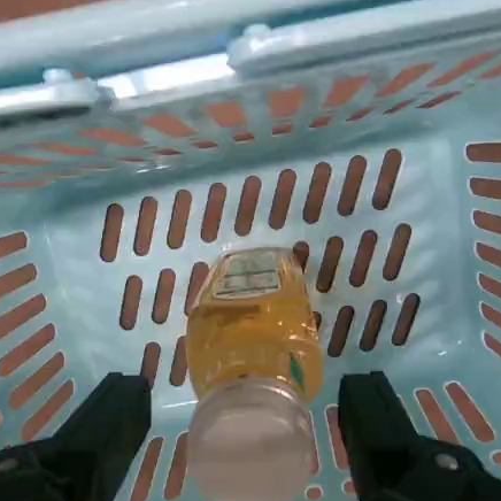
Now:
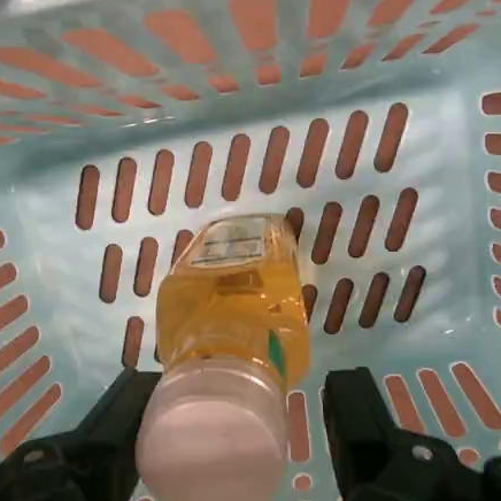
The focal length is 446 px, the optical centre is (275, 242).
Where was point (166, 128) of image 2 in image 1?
[185, 171]
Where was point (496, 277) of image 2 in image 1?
[483, 303]
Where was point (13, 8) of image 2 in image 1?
[113, 107]
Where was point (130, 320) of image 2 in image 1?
[148, 345]
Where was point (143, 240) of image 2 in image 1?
[161, 271]
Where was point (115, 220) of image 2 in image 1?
[136, 253]
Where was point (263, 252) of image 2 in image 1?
[279, 284]
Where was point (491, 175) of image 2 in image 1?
[475, 213]
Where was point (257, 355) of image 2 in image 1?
[282, 374]
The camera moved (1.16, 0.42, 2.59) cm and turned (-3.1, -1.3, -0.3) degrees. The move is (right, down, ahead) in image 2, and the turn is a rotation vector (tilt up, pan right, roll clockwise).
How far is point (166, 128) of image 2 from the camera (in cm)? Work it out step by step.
Match in image 1: (185, 171)
Lens distortion: small
With the camera's turn undone = (185, 171) rotated by (3.1, 1.3, 0.3) degrees = (195, 146)
Shift in x = 195 - 166 = 29 px
Pixels from centre = 195 - 275 = -80 px
Depth = (focal length * move right - pixels from centre * move ahead) / shift = (446 * 1.16 - (-80) * 2.59) / 29 = (517.36 - (-207.2)) / 29 = 724.56 / 29 = 25.0 cm
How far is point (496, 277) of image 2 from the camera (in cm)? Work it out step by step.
Match in image 1: (483, 303)
Lens distortion: small
With the camera's turn undone = (483, 303) rotated by (3.1, 1.3, 0.3) degrees = (494, 280)
Shift in y = 280 - 277 = 3 px, too small to triangulate
Depth ~ 23.9 cm
